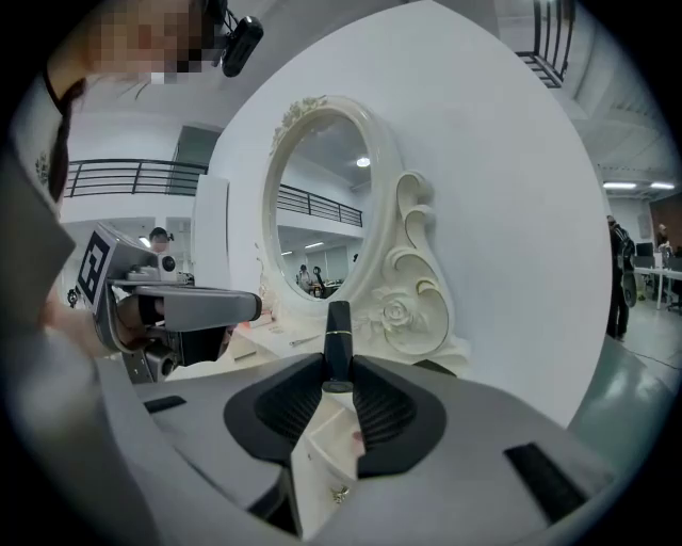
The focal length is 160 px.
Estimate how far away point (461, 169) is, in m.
0.201
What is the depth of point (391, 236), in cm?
25.3
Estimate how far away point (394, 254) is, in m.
0.251
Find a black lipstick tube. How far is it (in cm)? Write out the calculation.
Pixel: (338, 339)
Endpoints: (324, 346), (352, 347)
Size in pixels = √((352 − 324)² + (347 − 346)²) = 28 px
Physical size ≈ 2.0 cm
Depth = focal length × physical size ÷ size in pixels = 160 × 2.0 ÷ 28 = 11.4 cm
